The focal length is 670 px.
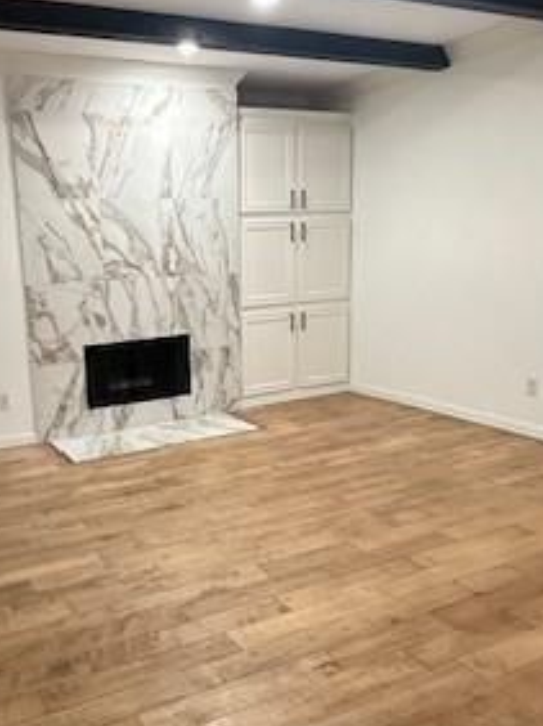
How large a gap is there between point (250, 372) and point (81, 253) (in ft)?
5.76

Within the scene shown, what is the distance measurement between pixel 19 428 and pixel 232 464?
1605mm

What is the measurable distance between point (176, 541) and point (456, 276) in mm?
3096

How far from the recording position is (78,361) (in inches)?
186

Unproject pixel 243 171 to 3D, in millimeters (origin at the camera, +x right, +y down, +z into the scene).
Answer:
(-272, -1490, 5312)

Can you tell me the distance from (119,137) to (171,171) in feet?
1.47

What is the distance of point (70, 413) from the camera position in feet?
15.5

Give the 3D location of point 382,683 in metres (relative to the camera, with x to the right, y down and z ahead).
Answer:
(0.33, 1.03, 2.19)

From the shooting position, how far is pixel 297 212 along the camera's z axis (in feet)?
18.6

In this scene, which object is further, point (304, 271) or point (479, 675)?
point (304, 271)

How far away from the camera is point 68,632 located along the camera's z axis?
236 centimetres

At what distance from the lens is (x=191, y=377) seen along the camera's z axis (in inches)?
207

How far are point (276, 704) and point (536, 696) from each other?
0.80 m

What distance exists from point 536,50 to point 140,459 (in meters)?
3.58

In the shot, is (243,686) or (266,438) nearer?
(243,686)

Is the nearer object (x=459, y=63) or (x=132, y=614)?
(x=132, y=614)

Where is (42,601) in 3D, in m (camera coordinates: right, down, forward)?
(-0.94, 0.97, 2.56)

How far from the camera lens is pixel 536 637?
2.49 meters

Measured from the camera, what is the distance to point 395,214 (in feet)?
18.4

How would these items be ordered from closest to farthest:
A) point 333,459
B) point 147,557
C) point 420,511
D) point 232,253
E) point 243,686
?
point 243,686
point 147,557
point 420,511
point 333,459
point 232,253

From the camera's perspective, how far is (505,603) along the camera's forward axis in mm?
2697

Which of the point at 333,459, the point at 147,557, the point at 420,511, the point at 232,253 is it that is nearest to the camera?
the point at 147,557

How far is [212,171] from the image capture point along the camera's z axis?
5130 millimetres
